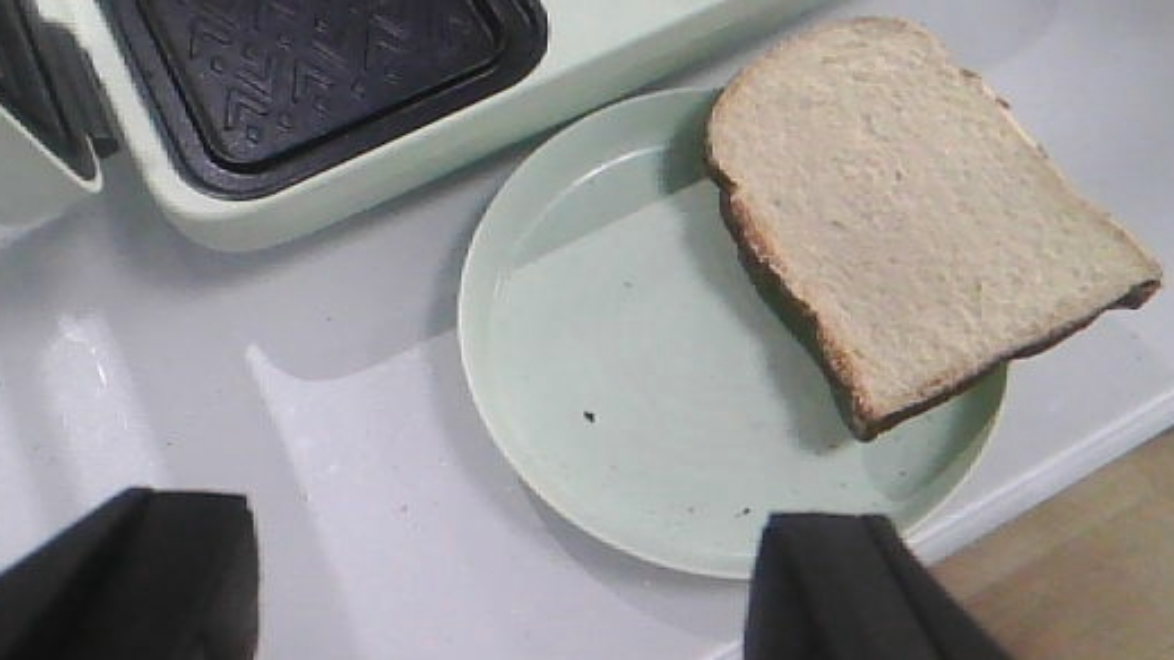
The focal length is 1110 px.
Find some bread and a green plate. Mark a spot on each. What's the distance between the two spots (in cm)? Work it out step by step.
Bread: at (890, 195), depth ≈ 38.8 cm
Green plate: at (643, 392), depth ≈ 38.7 cm
Offset across the image ≈ 11.0 cm
Depth offset = 38.8 - 38.7 = 0.1 cm
Distance = √(offset across the image² + depth offset²) = √(11.0² + 0.1²) = 11.0 cm
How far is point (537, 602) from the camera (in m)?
0.360
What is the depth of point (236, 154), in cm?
37.3
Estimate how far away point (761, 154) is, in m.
0.395
